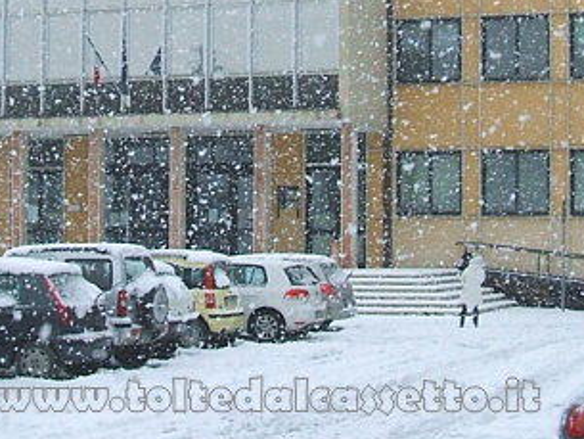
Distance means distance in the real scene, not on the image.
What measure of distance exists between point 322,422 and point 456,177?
23.8 m

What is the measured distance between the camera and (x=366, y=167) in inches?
1473

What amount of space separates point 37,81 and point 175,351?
17568 millimetres

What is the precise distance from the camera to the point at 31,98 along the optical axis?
3619cm

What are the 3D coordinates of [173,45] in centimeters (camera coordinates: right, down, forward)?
(-324, -475, 3513)

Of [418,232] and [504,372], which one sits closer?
[504,372]

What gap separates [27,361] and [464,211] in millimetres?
21417

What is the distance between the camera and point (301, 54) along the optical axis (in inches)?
1349

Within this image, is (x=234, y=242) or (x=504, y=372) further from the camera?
(x=234, y=242)

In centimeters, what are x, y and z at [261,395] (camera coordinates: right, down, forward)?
(-37, 212, 1562)

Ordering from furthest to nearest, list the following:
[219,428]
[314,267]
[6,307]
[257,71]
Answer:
[257,71], [314,267], [6,307], [219,428]

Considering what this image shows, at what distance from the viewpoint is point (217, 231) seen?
38.5 m

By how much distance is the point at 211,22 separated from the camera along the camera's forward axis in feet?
114

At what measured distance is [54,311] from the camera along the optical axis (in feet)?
55.5

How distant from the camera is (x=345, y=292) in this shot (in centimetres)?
2548

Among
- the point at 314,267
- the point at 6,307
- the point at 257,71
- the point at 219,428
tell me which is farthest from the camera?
the point at 257,71

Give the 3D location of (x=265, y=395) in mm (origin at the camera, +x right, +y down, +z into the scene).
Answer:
(-326, 2127, 15636)

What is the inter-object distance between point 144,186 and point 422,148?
8541mm

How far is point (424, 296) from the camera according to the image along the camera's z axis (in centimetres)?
3284

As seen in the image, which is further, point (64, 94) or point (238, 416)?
point (64, 94)

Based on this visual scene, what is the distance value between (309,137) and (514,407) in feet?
77.5

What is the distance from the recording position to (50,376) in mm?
16976

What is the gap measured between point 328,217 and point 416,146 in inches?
128
